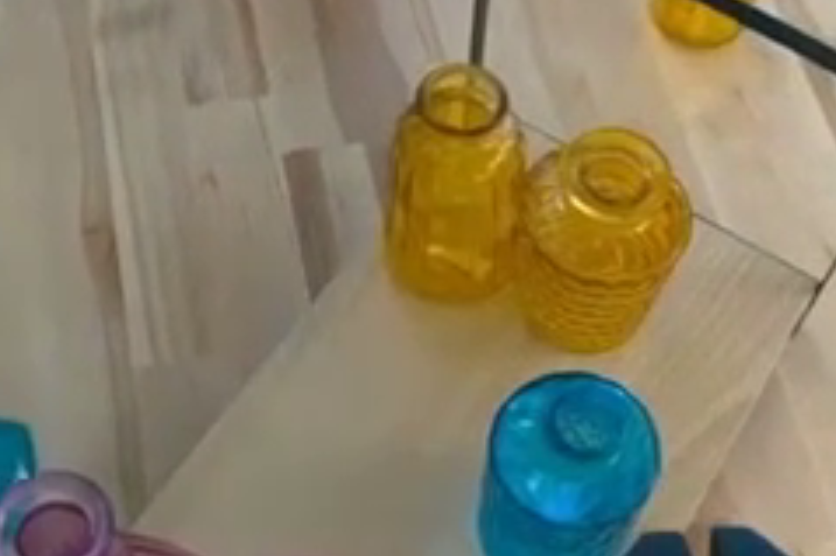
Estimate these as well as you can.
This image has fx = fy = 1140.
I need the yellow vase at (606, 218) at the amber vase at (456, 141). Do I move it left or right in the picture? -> left
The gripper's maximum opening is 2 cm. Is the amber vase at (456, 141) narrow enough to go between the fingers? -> Nope.
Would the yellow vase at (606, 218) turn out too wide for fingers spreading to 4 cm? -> Yep.
